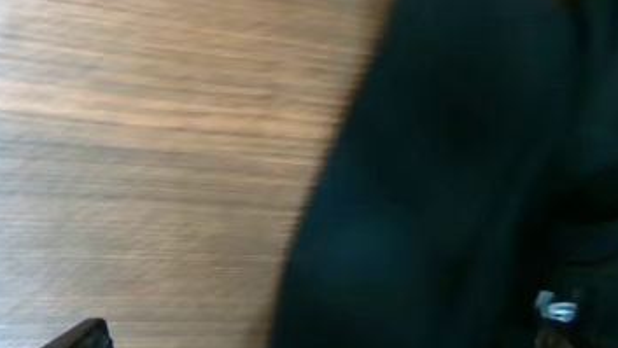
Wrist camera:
Input: Need depth of pixel (203,104) from the camera. No need to be exact. Reply in plain English.
Output: Roughly 0.18m from the viewpoint.
Input: need distance pixel (51,184) to pixel (265,327)
No need to be exact. Reply in plain English.
Output: I get 0.08m.
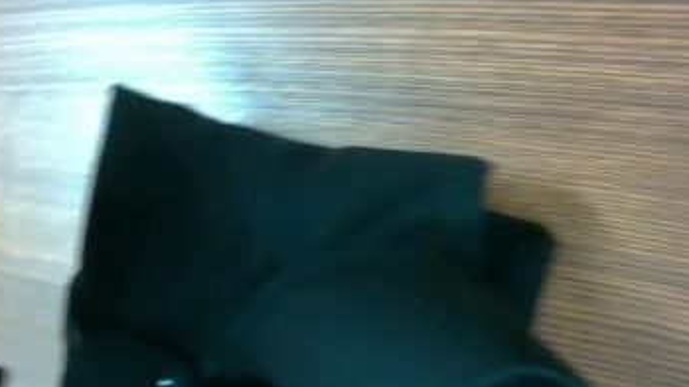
Input: Need depth of pixel (522,154) from the camera. No need to be exact. Reply in plain English.
Output: Roughly 0.26m from the viewpoint.
Input: need distance pixel (303,74) to pixel (58,143)
No need to be exact. Reply in plain English.
Output: I get 0.15m.
